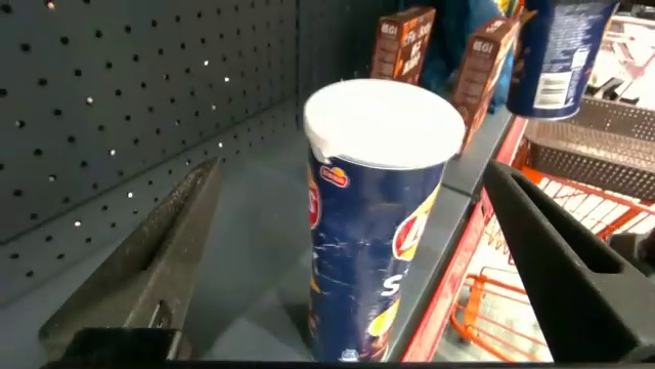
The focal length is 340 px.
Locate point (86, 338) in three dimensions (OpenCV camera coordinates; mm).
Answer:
(-45, 28, 62)

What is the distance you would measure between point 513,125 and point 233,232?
1.807 ft

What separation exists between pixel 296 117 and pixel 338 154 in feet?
1.403

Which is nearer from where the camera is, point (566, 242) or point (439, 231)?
point (566, 242)

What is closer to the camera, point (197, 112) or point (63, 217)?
point (63, 217)

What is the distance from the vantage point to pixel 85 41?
0.841 feet

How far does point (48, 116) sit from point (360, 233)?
0.267 m

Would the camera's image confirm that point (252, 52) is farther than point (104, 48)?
Yes

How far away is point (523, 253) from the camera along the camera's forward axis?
10.1 centimetres

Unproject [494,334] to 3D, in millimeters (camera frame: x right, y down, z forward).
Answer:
(631, 548, 1248)

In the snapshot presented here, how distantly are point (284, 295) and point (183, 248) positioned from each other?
21.6 centimetres

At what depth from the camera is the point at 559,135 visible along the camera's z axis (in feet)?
2.551

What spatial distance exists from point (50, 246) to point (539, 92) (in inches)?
18.54

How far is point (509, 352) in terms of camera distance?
1.203 meters

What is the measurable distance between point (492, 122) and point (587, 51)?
307 millimetres

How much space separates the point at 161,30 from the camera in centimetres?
30.3

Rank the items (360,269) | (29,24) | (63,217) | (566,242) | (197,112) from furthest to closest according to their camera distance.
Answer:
(197,112)
(63,217)
(29,24)
(360,269)
(566,242)

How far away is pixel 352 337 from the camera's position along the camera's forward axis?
20.2 cm

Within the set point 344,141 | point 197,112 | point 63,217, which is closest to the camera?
point 344,141

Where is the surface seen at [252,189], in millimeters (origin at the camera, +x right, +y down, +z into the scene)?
(-90, 0, 402)

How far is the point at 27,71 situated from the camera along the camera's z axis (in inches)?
9.22

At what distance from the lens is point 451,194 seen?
0.430 metres

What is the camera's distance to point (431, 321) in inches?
11.55
